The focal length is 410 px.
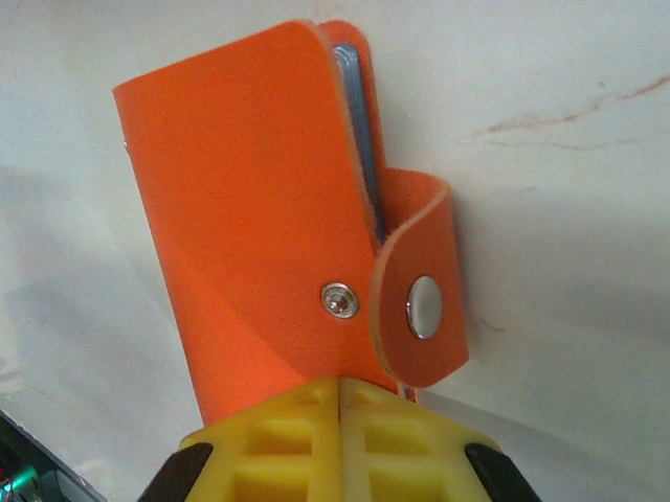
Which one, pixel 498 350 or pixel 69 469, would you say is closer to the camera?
pixel 498 350

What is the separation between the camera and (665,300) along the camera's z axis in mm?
66

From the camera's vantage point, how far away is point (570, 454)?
82 mm

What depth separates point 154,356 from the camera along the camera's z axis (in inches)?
6.30

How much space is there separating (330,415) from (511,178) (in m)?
0.053

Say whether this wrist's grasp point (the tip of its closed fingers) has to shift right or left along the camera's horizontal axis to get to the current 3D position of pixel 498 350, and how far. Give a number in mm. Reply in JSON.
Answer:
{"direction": "right", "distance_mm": 33}

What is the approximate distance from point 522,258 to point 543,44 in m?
0.036

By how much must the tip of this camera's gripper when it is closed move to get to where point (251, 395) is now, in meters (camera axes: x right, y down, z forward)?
(-0.023, 0.005, 0.015)

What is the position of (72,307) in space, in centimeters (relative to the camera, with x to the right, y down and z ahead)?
(-12.0, 2.6, 18.8)

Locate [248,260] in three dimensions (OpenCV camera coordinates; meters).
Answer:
(-0.019, 0.002, 0.092)

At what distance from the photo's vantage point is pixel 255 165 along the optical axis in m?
0.081

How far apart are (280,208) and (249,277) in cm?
2.0

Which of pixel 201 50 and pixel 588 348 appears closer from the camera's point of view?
pixel 588 348

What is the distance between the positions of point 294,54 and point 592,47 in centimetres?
4.6

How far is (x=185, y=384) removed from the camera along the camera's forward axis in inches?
6.05

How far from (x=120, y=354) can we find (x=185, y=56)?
0.420 feet

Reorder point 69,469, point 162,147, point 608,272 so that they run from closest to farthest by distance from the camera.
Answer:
1. point 608,272
2. point 162,147
3. point 69,469

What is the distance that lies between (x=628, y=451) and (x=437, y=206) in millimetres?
59

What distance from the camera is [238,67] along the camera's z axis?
74 millimetres

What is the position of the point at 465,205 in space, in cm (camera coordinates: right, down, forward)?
(2.5, -0.9, 7.9)

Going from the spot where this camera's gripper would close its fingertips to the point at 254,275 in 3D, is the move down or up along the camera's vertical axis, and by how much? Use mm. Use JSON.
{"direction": "up", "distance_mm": 28}

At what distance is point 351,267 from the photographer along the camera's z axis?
0.255 ft

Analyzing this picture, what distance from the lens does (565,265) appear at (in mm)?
72

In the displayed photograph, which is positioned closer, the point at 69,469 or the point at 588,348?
the point at 588,348

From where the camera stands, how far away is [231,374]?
11.1cm

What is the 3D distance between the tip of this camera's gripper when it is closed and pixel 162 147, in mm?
70

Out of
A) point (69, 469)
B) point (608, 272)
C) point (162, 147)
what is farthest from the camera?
point (69, 469)
